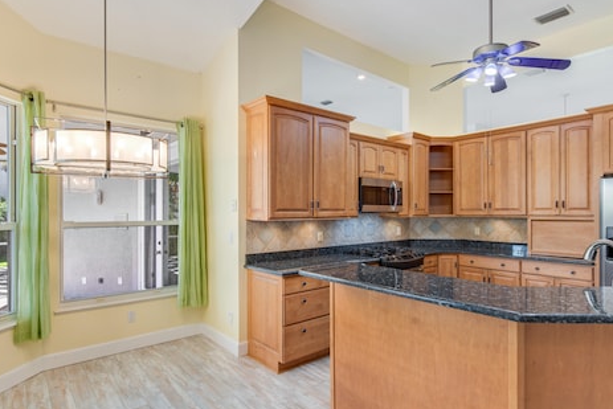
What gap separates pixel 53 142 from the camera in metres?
2.02

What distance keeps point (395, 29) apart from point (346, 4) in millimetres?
831

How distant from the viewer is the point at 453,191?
495 centimetres

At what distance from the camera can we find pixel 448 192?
16.3 feet

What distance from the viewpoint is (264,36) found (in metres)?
3.80

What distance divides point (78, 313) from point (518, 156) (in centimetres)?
525

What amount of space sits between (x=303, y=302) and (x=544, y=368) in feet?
7.27

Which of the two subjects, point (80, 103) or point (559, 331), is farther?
point (80, 103)

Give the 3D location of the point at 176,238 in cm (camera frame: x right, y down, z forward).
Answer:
(-150, 40, 415)

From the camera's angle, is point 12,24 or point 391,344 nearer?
point 391,344

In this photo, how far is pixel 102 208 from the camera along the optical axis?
3.79 metres

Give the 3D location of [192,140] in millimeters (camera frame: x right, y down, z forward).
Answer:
(-1284, -720, 4069)

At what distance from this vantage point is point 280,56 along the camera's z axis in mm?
3931

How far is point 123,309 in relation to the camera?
3.80 metres

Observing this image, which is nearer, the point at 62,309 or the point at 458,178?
the point at 62,309

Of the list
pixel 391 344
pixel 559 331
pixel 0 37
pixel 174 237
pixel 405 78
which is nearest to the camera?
pixel 559 331

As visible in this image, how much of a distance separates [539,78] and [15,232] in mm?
6453

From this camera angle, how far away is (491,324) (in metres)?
1.48

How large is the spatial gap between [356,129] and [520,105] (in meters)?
2.68

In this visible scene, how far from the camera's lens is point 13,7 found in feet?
10.1

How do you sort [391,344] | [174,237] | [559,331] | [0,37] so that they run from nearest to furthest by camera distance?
[559,331]
[391,344]
[0,37]
[174,237]

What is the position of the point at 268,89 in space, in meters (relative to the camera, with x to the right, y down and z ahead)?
(-0.40, -1.24, 3.84)

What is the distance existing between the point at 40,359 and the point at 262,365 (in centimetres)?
202
